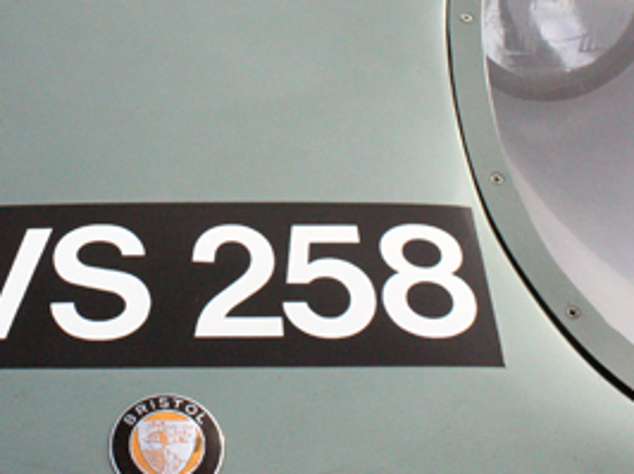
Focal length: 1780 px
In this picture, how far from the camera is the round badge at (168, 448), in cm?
117.1 cm

